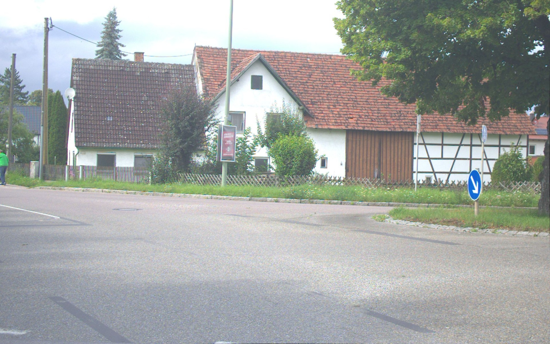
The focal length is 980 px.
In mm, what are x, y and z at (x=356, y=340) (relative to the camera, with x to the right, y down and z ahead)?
(675, 1379, 7926)

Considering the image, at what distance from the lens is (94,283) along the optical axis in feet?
36.3

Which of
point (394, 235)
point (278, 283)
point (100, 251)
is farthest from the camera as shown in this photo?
point (394, 235)

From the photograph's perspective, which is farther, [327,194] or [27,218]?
[327,194]

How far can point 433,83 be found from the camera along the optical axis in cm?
2172

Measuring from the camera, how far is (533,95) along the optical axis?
66.3ft

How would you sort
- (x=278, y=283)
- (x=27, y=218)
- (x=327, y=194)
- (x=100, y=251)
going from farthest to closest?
(x=327, y=194) > (x=27, y=218) > (x=100, y=251) > (x=278, y=283)

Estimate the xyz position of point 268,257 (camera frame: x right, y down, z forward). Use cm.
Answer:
(-7, 123, 1371)

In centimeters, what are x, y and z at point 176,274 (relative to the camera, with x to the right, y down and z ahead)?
(-115, 126, 1176)

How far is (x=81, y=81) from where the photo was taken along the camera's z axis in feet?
195

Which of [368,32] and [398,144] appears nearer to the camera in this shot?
[368,32]

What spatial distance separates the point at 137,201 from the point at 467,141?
35879mm

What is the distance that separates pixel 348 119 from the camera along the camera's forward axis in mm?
58106

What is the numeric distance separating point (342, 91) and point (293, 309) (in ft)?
167

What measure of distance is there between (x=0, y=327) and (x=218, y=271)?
13.4ft

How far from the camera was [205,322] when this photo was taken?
863 centimetres

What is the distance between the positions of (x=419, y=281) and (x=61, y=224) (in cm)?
1003

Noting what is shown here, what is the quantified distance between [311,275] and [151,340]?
13.8 ft

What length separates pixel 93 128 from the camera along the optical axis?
5497 centimetres

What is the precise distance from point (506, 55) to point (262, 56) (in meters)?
37.0

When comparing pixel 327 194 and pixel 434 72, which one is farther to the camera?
pixel 327 194

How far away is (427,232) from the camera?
59.1 feet

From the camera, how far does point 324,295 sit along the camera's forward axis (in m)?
10.2
